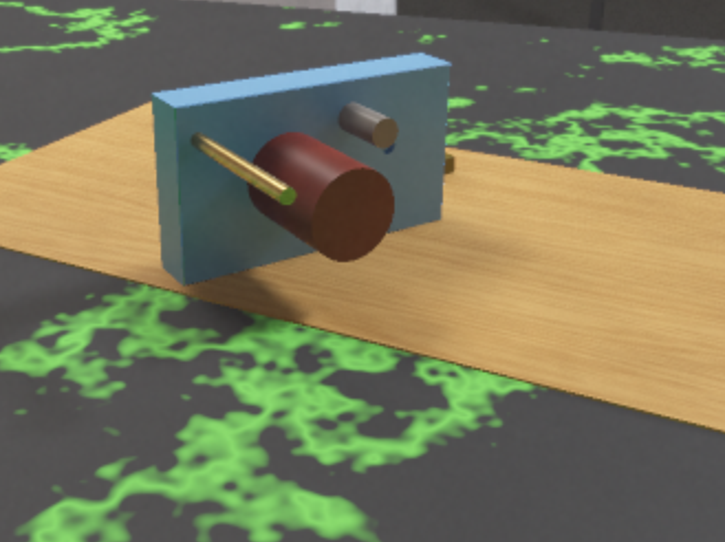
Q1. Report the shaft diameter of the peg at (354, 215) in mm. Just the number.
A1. 35

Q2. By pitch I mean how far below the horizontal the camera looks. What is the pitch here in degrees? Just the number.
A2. 26

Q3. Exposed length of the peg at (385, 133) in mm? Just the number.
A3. 24

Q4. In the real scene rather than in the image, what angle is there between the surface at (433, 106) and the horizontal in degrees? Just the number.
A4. 90

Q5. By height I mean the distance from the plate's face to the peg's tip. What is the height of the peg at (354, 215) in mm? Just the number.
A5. 47

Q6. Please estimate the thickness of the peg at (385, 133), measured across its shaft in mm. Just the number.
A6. 12

